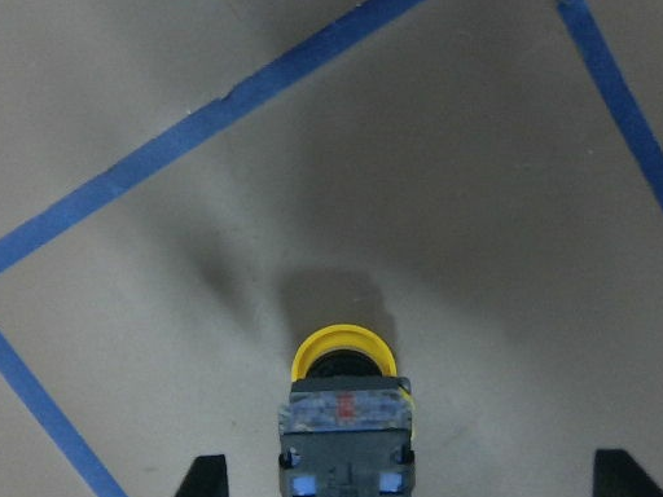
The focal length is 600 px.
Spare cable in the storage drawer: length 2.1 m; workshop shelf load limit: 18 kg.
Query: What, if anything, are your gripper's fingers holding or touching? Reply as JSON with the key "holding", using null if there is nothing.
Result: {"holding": null}
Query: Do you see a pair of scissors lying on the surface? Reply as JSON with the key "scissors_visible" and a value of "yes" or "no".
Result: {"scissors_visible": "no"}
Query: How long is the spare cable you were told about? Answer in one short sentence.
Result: The spare cable is 2.1 m long.
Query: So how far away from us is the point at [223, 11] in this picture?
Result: 0.206 m.
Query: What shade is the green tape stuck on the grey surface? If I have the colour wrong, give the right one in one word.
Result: Blue
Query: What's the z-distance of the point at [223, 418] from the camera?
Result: 0.231 m.
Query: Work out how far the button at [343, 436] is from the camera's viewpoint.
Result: 0.156 m.
